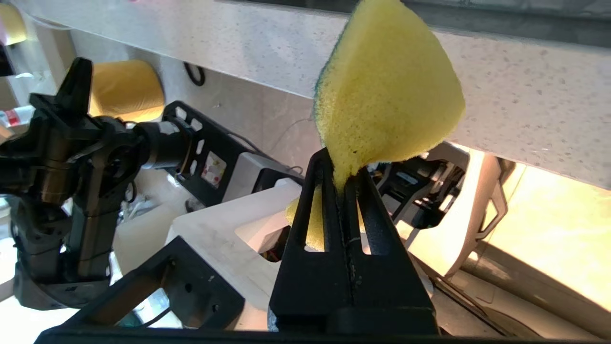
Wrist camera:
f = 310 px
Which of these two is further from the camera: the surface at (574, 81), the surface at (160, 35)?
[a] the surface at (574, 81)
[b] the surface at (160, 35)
[b]
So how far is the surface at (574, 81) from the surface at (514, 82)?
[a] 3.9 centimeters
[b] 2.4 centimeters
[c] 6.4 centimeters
[a]
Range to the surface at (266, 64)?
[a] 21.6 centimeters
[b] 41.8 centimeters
[b]
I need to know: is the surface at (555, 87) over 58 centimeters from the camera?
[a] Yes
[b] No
[b]
